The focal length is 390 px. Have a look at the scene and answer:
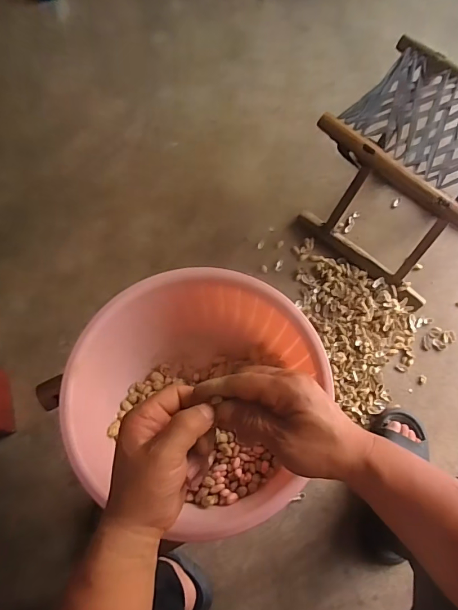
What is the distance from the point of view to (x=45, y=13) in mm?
1213

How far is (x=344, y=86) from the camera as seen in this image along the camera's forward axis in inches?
42.02

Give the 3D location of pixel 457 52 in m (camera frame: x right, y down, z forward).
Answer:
(0.661, -0.714, 1.169)

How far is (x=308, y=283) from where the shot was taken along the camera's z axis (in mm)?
906

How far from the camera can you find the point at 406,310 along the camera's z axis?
33.34 inches

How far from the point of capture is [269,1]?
3.905 feet

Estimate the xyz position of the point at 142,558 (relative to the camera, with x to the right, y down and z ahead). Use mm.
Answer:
(-65, 194, 285)

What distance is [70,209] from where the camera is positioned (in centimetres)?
100.5

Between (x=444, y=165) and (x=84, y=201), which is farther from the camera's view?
(x=84, y=201)

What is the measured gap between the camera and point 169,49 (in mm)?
1157

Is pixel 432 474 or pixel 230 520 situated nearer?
pixel 432 474

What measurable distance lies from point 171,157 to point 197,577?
95.1cm

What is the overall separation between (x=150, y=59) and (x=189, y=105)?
0.565ft

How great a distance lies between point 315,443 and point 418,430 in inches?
22.61

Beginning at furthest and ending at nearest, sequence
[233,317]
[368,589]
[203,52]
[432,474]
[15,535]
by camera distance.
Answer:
1. [203,52]
2. [15,535]
3. [368,589]
4. [233,317]
5. [432,474]

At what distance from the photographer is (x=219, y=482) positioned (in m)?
0.461

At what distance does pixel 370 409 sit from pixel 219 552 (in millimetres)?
411

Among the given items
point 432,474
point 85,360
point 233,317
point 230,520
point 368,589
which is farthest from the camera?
point 368,589

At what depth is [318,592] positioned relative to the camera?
0.664 m

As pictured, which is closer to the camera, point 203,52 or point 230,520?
point 230,520

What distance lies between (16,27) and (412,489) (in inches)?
57.31

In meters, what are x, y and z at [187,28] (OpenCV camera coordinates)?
(-0.105, -0.733, 1.170)

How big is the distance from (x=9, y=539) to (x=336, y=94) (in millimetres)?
1263
